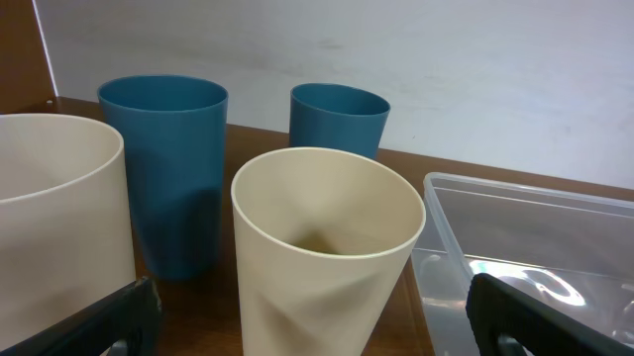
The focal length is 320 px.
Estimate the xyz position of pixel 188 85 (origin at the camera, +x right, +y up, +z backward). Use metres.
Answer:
(-0.112, 0.081, -0.277)

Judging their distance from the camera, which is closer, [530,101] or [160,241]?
[160,241]

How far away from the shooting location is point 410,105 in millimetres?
584

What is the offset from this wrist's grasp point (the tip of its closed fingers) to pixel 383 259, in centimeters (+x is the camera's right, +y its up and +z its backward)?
(2.6, 0.2, -2.9)

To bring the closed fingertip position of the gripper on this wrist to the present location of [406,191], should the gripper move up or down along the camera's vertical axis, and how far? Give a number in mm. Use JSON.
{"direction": "up", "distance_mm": 27}

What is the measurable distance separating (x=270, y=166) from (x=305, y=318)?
7.9 cm

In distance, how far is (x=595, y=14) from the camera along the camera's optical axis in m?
0.488

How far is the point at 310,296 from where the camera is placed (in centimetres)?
13.1

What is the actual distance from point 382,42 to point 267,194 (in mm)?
446

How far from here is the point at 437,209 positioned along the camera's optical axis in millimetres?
288

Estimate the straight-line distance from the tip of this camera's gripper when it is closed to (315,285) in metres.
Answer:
0.033

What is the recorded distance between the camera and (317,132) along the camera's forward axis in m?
0.264

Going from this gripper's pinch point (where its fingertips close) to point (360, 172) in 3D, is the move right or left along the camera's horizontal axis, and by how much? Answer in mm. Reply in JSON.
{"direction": "right", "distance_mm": 26}

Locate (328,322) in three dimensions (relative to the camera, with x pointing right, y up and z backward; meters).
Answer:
(0.004, -0.063, -0.140)

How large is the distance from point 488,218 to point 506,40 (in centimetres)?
33.5

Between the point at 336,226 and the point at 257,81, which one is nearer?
the point at 336,226

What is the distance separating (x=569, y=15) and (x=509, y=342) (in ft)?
1.997

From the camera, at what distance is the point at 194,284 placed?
29.1 cm

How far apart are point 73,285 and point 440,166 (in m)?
0.552

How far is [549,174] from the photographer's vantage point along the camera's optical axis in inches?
24.73

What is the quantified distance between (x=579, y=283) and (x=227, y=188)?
439 mm

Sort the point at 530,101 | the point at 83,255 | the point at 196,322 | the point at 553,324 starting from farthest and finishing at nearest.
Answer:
the point at 530,101, the point at 196,322, the point at 83,255, the point at 553,324

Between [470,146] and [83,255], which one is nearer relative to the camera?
[83,255]

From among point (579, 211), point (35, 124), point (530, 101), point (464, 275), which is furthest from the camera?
point (530, 101)

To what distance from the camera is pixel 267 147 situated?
1.809 ft

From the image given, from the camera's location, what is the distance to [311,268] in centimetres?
12.3

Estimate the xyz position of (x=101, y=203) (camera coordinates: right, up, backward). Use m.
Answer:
(-0.098, -0.011, -0.144)
